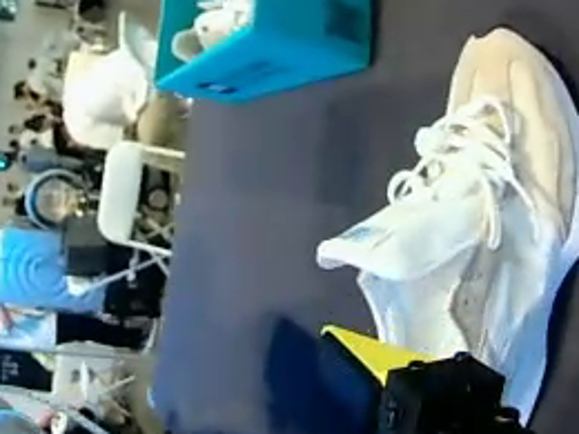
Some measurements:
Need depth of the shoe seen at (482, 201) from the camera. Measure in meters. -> Close to 0.234 meters.
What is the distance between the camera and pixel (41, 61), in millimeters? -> 6242 millimeters or so.
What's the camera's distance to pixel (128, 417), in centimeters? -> That's 405.4 centimeters.
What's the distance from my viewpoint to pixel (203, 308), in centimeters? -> It's roughly 80.0 centimeters from the lens.
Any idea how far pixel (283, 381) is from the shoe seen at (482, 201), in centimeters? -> Straight line: 39.1 centimeters.
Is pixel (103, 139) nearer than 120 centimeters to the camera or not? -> nope
